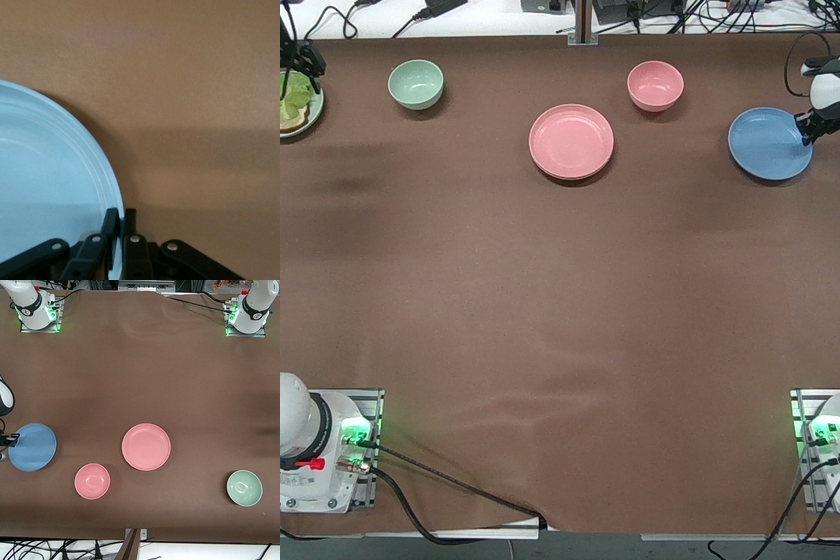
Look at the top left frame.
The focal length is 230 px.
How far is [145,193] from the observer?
16.8cm

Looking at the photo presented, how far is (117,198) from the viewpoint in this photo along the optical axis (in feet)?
0.482

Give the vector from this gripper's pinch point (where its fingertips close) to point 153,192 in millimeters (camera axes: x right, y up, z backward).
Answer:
(23, 21, -5)

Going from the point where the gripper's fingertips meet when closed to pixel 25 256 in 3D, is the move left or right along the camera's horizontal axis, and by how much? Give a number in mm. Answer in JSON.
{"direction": "left", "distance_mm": 39}

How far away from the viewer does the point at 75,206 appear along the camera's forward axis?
0.166 metres

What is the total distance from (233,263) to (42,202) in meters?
0.155

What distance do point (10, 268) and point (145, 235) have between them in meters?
0.091

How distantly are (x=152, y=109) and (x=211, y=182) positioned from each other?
0.228 ft

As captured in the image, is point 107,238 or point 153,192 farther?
point 153,192

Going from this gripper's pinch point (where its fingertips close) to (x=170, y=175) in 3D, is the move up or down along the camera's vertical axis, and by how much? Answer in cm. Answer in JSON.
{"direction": "up", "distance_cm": 3.4}

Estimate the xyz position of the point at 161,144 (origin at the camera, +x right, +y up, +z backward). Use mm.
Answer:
(15, -3, -164)

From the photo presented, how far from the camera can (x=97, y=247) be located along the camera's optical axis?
4.36 inches

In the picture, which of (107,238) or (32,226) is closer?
(107,238)

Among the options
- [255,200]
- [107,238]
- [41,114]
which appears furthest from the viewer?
[255,200]

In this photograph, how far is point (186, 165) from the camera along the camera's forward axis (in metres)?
0.166

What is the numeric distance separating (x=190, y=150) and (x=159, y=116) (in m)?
0.034

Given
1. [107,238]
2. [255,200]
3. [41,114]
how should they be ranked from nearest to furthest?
[107,238] < [41,114] < [255,200]

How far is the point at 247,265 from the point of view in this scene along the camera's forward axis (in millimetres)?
176

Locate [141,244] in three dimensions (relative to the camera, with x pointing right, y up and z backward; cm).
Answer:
(0.1, -5.3, -11.4)

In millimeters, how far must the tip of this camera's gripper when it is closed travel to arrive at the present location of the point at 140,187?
29

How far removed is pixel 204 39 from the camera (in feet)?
0.508

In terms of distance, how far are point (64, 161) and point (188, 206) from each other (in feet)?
0.321

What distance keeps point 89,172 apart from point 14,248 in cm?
8.6

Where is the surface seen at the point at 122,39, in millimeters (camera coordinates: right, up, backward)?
(-12, 69, -154)

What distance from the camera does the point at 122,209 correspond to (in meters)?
0.145

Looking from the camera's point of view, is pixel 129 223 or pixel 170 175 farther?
pixel 170 175

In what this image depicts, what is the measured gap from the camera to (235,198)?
0.556 feet
